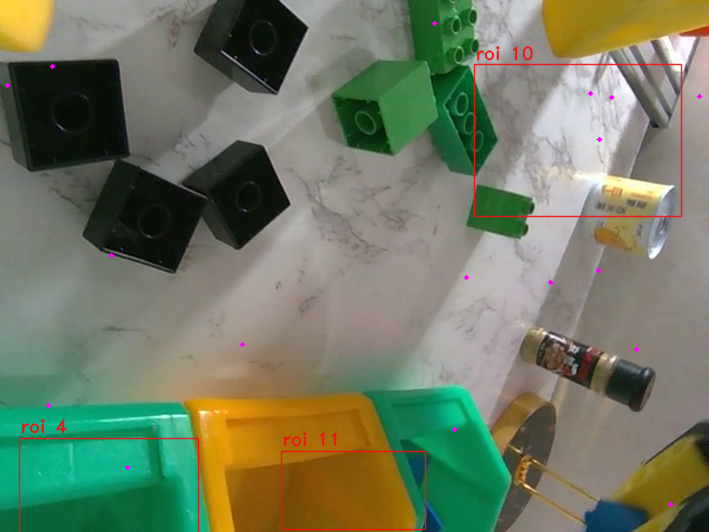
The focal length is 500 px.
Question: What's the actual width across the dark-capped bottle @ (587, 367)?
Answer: Approximately 0.036 m

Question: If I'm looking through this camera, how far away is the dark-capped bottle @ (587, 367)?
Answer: Approximately 0.454 m

